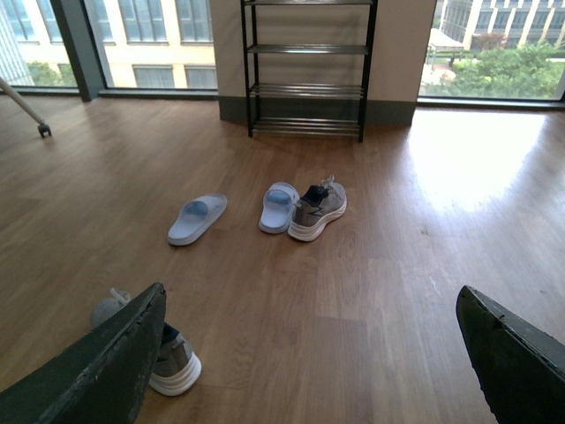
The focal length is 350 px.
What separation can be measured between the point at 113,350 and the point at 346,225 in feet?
3.13

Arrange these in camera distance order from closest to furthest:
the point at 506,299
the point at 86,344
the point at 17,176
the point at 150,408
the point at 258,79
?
the point at 86,344
the point at 150,408
the point at 506,299
the point at 17,176
the point at 258,79

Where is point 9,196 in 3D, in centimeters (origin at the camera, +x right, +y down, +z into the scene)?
(-90.1, -6.5, 114.7)

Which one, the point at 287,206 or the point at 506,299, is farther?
the point at 287,206

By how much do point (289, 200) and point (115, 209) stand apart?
540mm

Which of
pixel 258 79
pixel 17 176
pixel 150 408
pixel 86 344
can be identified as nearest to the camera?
pixel 86 344

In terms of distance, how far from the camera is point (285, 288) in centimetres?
79.7

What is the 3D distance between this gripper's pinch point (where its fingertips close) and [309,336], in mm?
632

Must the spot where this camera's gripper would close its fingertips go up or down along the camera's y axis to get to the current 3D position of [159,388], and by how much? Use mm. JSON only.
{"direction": "down", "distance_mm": 263}

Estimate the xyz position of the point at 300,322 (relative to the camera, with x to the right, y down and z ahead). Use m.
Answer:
(0.036, 0.218, 0.720)

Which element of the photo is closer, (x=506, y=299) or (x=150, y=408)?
(x=150, y=408)

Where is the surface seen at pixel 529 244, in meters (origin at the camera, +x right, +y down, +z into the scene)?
(0.659, 0.075, 0.931)

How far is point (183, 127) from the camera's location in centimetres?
171.7

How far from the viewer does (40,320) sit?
727mm

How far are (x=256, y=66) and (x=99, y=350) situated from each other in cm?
169.5

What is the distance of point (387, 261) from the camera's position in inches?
34.54

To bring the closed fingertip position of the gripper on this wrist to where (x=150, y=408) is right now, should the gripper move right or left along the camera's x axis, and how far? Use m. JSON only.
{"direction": "left", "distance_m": 0.227}

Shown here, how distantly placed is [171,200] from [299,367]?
0.71 m

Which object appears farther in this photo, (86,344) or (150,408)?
(150,408)

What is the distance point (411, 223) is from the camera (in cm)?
101.4

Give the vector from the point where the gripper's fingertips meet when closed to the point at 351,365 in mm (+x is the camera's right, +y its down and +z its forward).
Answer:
(118, 250, 539)

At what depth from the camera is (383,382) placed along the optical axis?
0.61 metres

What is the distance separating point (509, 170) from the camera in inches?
51.66

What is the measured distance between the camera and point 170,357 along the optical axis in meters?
0.56

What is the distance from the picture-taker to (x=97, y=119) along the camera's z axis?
1818mm

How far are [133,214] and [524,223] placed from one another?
1.16 meters

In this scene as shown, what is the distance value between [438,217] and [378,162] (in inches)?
15.77
